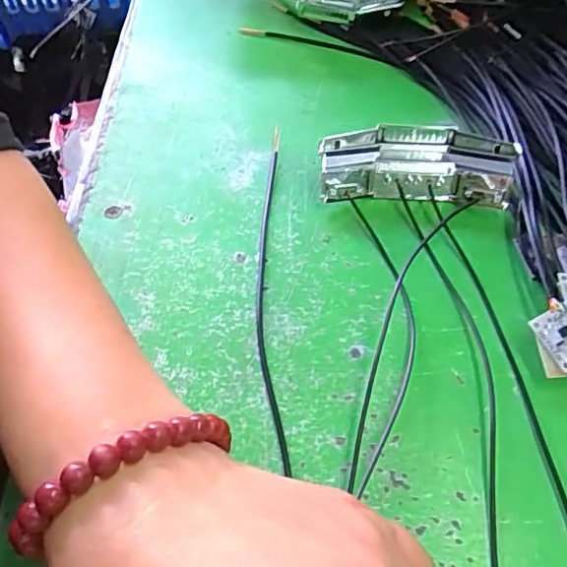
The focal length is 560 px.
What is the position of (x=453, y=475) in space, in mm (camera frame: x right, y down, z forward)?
(65, 73, 214)

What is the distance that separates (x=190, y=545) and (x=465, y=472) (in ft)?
0.398

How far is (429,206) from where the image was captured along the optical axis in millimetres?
301

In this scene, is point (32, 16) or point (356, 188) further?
point (32, 16)

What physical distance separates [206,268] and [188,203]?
0.047 m

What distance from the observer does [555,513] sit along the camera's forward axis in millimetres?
207

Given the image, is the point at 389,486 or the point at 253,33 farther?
the point at 253,33

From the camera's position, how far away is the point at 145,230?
0.298 meters

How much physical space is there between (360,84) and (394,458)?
9.79 inches

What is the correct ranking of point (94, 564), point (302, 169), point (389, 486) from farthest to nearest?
point (302, 169) > point (389, 486) > point (94, 564)

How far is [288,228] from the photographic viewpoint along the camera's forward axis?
0.294m

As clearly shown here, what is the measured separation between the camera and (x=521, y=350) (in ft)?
0.814

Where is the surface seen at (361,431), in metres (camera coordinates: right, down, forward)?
(0.031, 0.060, 0.226)

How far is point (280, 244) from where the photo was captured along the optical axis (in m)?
0.288

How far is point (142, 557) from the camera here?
0.438 feet

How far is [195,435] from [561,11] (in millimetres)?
367

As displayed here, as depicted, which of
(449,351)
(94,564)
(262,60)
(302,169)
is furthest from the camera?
(262,60)

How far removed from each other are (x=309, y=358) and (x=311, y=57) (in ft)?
0.782

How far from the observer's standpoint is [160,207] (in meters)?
0.306

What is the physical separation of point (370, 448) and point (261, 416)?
0.046 metres

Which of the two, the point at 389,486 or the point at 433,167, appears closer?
the point at 389,486

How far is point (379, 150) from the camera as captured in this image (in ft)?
0.987

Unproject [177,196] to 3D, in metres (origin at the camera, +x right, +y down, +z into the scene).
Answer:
(-0.059, -0.048, 0.312)
